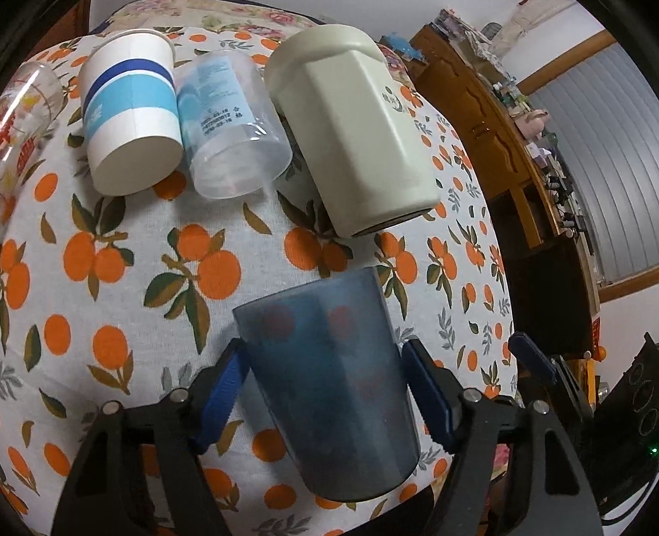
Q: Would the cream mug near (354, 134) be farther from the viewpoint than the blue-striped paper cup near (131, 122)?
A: Yep
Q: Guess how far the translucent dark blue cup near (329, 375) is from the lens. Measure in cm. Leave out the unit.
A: 8.3
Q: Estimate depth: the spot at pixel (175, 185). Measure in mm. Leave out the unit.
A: 128
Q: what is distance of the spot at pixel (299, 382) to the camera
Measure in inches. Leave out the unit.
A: 3.3
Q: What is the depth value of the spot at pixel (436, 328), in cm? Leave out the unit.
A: 20.1
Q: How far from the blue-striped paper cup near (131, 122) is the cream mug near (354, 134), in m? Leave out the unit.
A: 0.109
